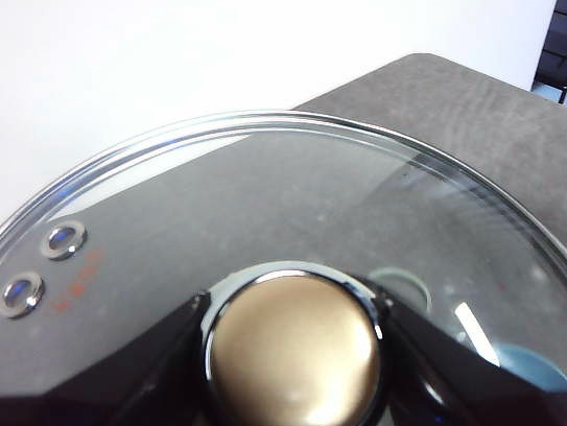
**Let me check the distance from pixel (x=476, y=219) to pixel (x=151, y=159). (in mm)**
I'd say 134 millimetres.

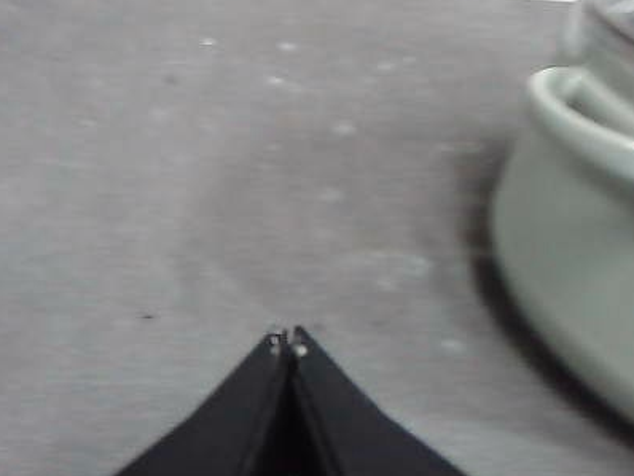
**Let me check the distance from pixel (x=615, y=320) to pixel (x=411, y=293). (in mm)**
I'd say 103 millimetres.

